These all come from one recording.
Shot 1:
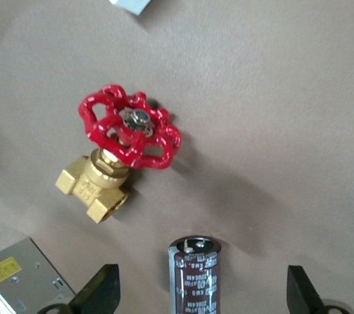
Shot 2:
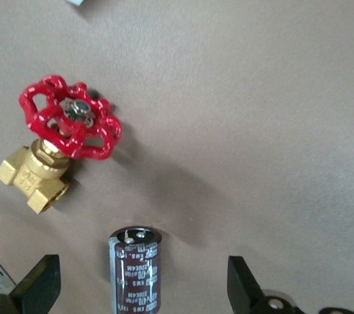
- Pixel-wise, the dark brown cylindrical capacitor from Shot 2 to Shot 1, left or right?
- Right
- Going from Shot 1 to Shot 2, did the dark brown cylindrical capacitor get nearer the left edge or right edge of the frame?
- Left edge
